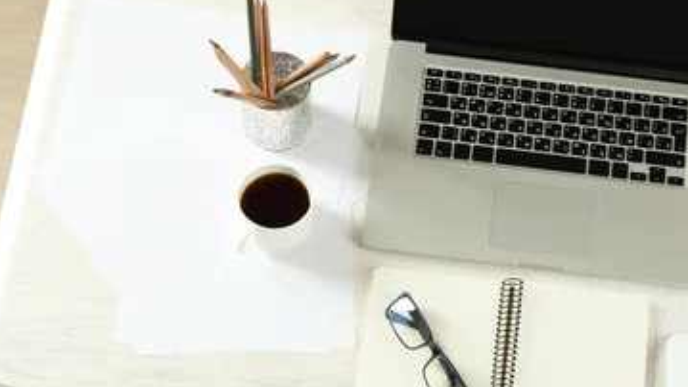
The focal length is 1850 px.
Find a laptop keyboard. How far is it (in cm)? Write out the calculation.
Position in the image: (554, 127)
Opposite edges: (420, 110), (687, 142)
Apparent size = sqrt((687 - 420)**2 + (142 - 110)**2) = 269 px
Physical size ~ 28.8 cm
Depth = focal length * physical size / apparent size = 1850 * 28.8 / 269 = 198.1 cm
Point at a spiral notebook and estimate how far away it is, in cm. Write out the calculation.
Position in the image: (510, 364)
Opposite edges: (361, 357), (644, 376)
Apparent size = sqrt((644 - 361)**2 + (376 - 357)**2) = 284 px
Physical size ~ 29.1 cm
Depth = focal length * physical size / apparent size = 1850 * 29.1 / 284 = 189.6 cm
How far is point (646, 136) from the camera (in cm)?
198.2
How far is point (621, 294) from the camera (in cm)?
192.4
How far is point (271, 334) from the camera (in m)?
1.89
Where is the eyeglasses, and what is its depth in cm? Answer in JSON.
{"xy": [437, 361], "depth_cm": 188.2}
